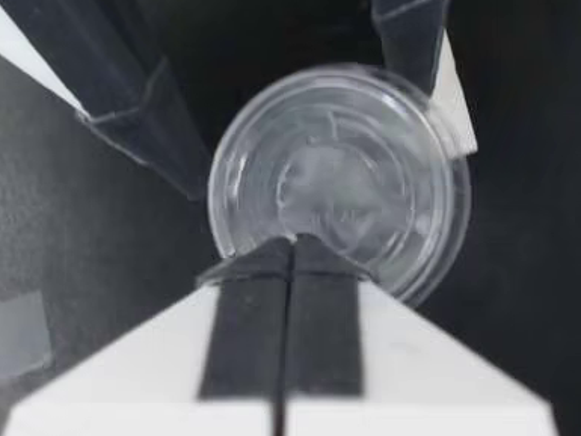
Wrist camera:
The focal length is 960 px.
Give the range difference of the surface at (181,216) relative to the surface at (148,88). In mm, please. Roughly 54 mm farther from the camera.
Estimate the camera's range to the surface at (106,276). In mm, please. About 214 mm.
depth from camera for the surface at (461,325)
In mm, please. The depth is 189 mm.
